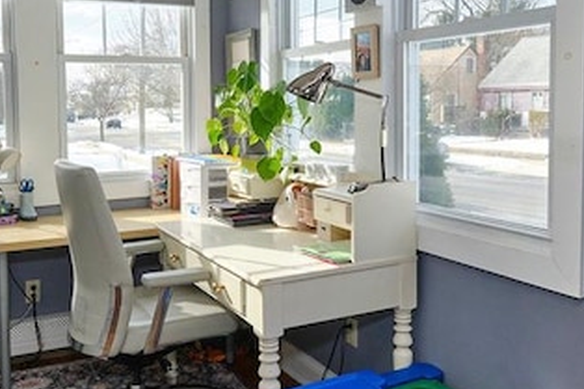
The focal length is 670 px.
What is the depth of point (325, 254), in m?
2.252
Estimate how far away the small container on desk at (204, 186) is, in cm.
300.6
